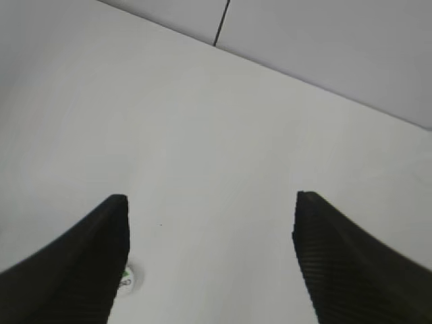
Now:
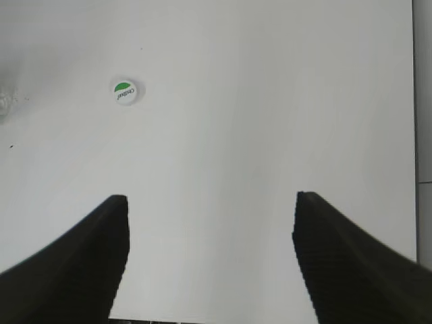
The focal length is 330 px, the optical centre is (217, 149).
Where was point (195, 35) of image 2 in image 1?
[212, 217]
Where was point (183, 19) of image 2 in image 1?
[203, 195]
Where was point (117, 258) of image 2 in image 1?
on the gripper
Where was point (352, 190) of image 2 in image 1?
out of view
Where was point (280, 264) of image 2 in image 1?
out of view
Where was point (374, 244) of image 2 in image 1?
on the gripper
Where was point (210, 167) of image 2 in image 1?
out of view
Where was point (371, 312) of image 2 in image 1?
on the gripper
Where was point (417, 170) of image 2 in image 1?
out of view
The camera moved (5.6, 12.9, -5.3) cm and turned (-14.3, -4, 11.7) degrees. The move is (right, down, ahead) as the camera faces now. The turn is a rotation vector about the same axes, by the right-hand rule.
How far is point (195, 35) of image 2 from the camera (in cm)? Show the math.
In image 1: (212, 217)
Lens distortion: small
With the camera's turn undone = (212, 217) rotated by (14.3, 4, -11.7) degrees = (240, 132)
Parallax in y = 132 − 35 = 97 px
Pixels from centre = 132 − 149 = -17 px
Depth = (focal length × move down − pixels from centre × move ahead) ÷ parallax = (330 × 12.9 − (-17) × (-5.3)) ÷ 97 = (4257 − 90.1) ÷ 97 = 4166.9 ÷ 97 = 43.0 cm
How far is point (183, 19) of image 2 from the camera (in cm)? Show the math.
In image 1: (203, 195)
Lens distortion: small
With the camera's turn undone = (203, 195) rotated by (14.3, 4, -11.7) degrees = (227, 112)
Parallax in y = 112 − 19 = 93 px
Pixels from centre = 112 − 149 = -37 px
Depth = (focal length × move down − pixels from centre × move ahead) ÷ parallax = (330 × 12.9 − (-37) × (-5.3)) ÷ 93 = (4257 − 196.1) ÷ 93 = 4060.9 ÷ 93 = 43.7 cm
